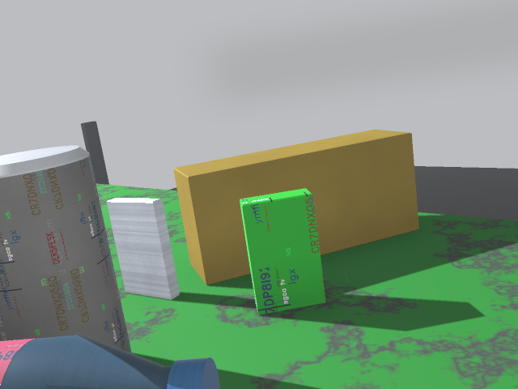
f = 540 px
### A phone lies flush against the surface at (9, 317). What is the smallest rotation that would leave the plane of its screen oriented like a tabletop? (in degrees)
90 deg

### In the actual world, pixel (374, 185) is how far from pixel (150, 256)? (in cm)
18 centimeters

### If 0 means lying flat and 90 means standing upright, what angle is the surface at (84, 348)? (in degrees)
23 deg

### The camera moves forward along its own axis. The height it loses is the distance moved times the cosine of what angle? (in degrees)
77 deg

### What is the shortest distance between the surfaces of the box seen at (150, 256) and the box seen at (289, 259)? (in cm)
6 centimeters

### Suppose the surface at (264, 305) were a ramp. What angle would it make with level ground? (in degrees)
90 deg

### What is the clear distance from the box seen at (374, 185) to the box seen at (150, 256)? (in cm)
2 centimeters

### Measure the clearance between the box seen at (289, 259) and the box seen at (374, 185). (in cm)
5 centimeters

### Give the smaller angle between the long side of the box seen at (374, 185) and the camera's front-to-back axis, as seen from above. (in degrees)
72 deg

